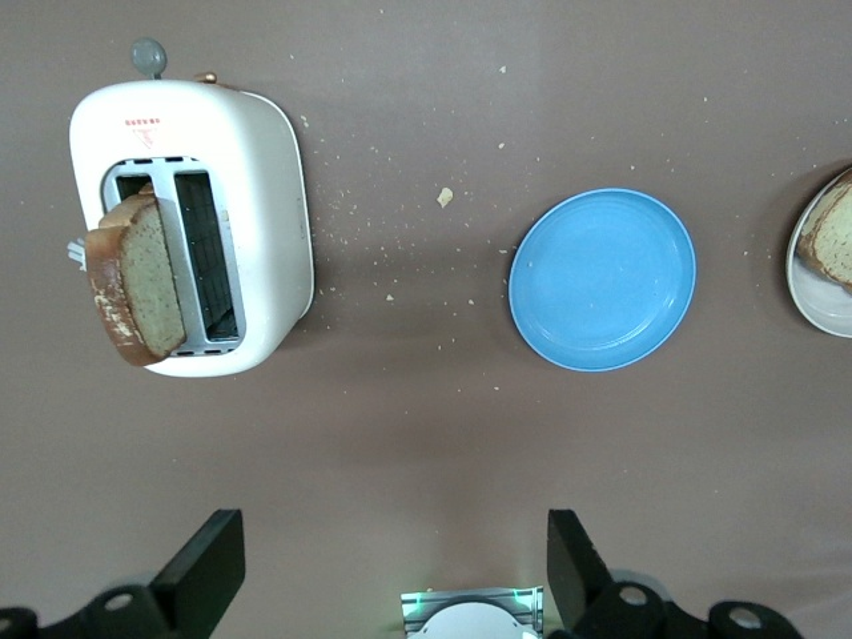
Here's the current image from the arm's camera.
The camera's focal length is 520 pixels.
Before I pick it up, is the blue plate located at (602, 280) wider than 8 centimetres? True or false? true
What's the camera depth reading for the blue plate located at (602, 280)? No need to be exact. approximately 56 centimetres
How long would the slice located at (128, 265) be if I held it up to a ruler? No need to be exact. approximately 11 centimetres
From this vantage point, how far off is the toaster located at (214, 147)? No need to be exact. approximately 36 centimetres
